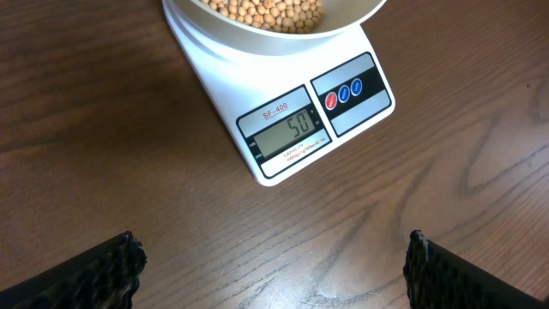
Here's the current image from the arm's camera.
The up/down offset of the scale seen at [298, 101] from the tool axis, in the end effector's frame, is 1.0 cm up.
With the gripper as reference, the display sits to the right.
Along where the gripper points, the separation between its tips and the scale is 15.7 cm.
